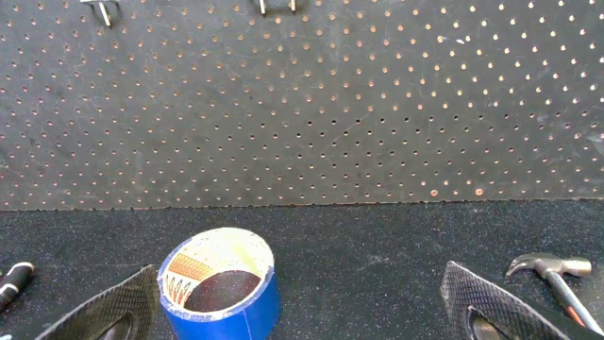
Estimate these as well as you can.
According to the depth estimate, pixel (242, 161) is 36 centimeters from the camera.
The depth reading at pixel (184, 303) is 27 centimeters.
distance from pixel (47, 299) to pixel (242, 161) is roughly 22 centimeters
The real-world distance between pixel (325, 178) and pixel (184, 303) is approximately 19 centimeters.
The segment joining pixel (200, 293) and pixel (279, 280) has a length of 7 centimeters.
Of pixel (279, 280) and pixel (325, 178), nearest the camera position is pixel (279, 280).
